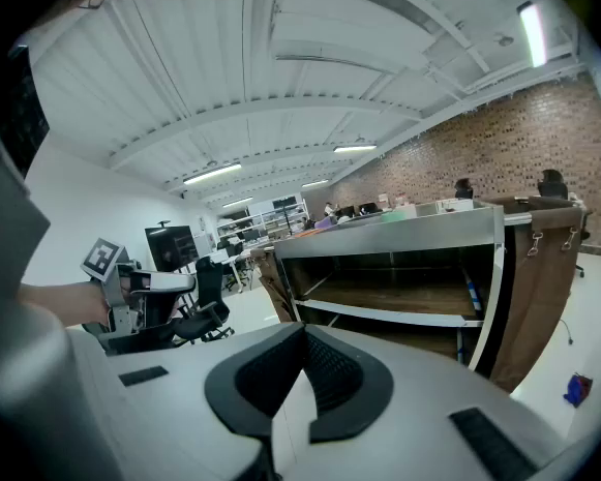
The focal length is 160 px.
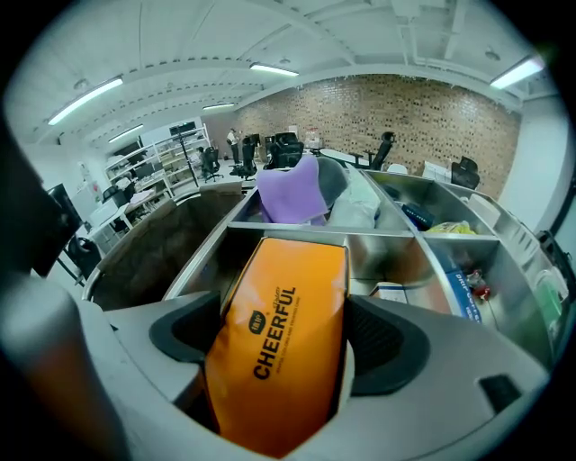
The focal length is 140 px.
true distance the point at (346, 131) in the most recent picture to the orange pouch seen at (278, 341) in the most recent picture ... 3.79 m
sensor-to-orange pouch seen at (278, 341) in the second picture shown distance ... 0.08 m
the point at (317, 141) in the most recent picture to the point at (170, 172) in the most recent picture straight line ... 4.78 m
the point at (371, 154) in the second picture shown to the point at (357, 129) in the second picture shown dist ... 0.96 m
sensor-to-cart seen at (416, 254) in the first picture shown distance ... 0.65 m
